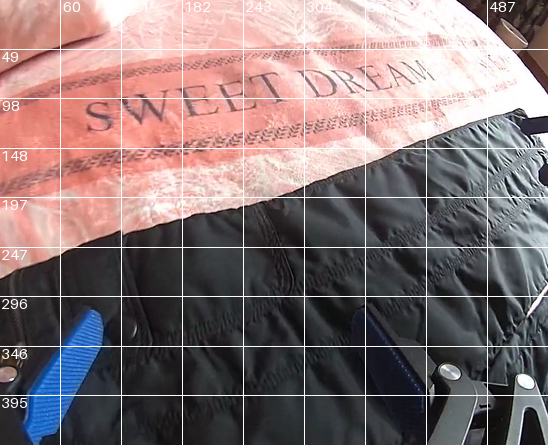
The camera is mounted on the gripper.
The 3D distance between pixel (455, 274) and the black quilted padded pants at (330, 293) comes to 4.1 inches.
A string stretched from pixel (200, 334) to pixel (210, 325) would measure 0.3 inches.
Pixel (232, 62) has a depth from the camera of 10.4 inches.
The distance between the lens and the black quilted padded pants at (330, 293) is 7.0 inches.
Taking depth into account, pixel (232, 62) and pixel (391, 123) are 6.3 inches apart.
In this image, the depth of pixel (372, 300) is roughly 7.2 inches.
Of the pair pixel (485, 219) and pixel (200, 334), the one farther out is pixel (485, 219).
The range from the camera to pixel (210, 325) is 6.1 inches.
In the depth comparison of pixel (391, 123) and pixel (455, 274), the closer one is pixel (455, 274).
